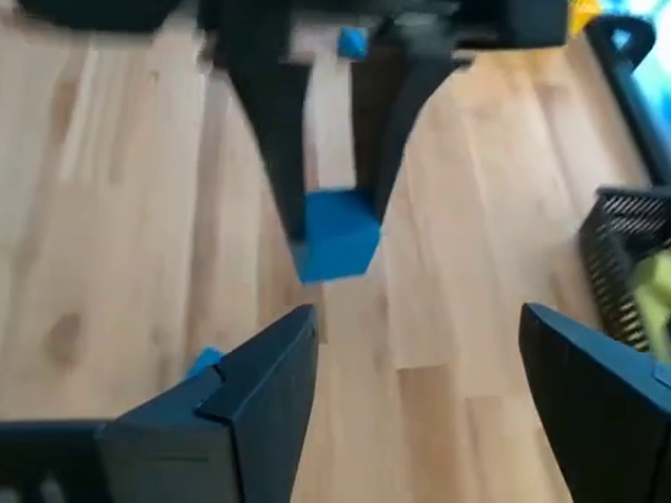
Does the black bin at (x=639, y=222) lie closer than 500 mm to the tips of the claw? -> Yes
